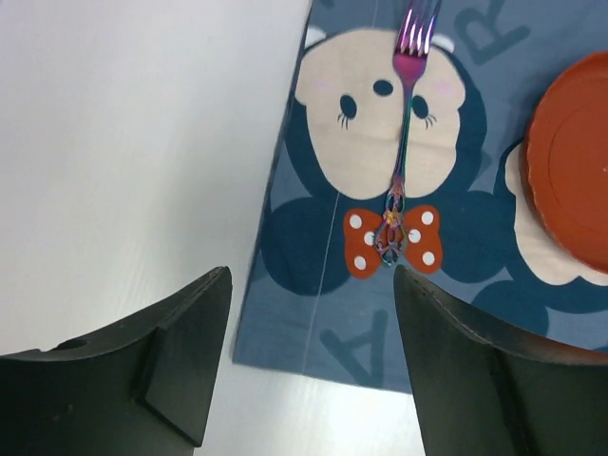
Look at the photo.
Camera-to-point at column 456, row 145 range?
28.3cm
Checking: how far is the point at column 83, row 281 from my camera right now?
24.4cm
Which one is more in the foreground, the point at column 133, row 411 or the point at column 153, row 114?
the point at column 133, row 411
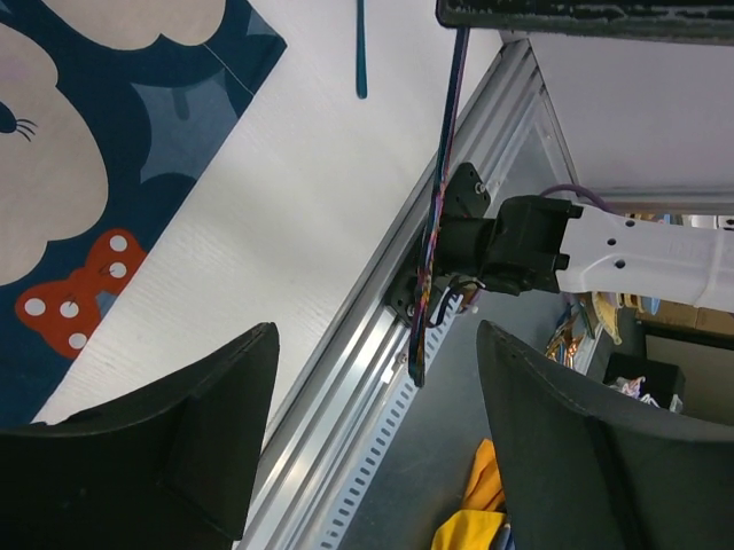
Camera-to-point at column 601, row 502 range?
6.6cm
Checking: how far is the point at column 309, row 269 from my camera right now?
38.4cm
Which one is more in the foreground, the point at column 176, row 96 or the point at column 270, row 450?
the point at column 176, row 96
